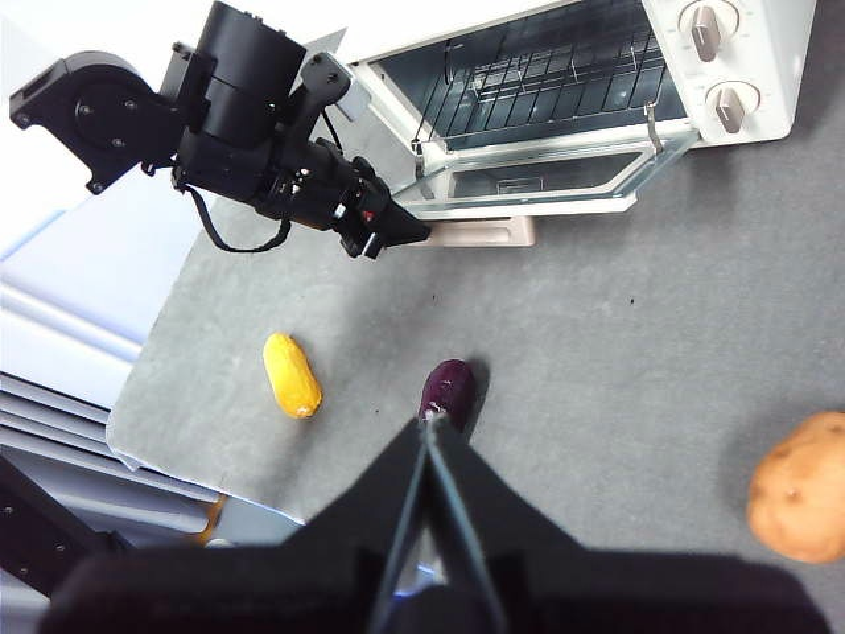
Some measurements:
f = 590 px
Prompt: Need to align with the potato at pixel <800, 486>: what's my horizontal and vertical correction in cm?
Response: 20.7 right, 13.9 down

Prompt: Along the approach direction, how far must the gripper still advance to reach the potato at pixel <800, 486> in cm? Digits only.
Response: 16.2

